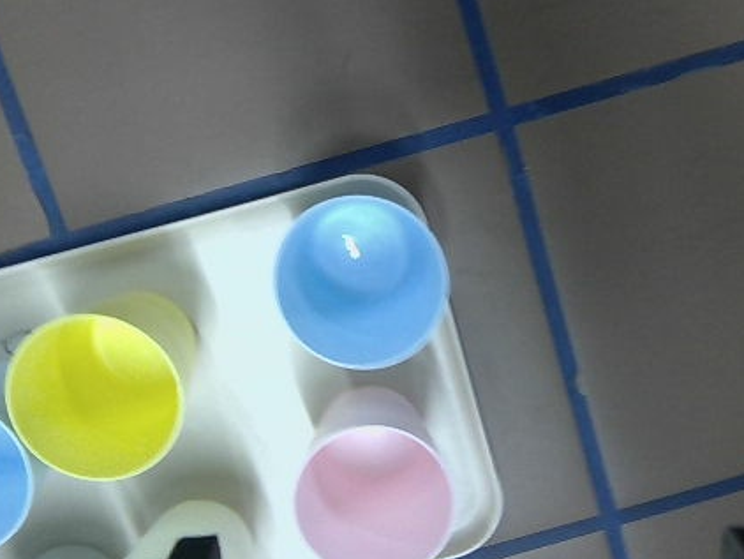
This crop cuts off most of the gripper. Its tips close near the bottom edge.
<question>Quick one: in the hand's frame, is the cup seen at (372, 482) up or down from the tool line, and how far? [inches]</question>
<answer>It's 3.3 inches down in the gripper's frame.</answer>
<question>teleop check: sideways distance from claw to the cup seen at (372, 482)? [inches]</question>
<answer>About 1.2 inches left.</answer>
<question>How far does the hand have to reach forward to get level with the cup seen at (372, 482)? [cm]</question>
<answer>About 24.0 centimetres, forward only.</answer>
